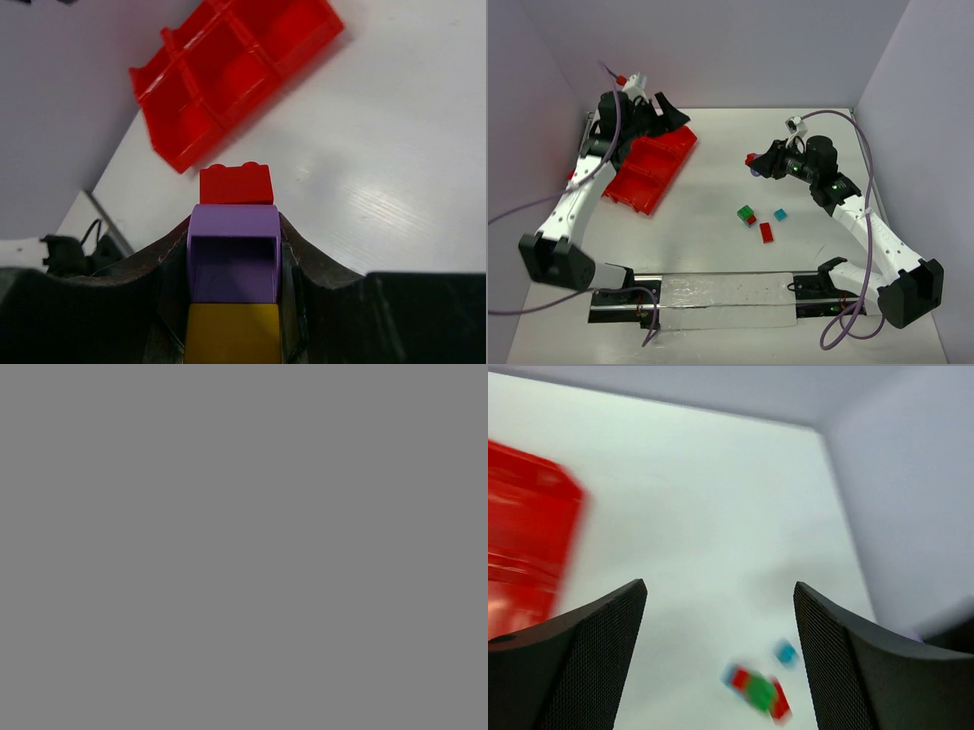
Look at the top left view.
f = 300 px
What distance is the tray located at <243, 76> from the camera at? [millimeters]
Maybe 561 millimeters.
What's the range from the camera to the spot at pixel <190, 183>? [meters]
Maybe 0.557 meters.
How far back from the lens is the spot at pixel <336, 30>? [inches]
It's roughly 17.2 inches from the lens.
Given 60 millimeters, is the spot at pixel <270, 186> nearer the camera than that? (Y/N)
N
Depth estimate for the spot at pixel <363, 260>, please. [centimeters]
Approximately 35.0 centimeters.
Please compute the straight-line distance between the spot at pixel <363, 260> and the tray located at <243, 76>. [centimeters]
I get 38.8 centimeters.
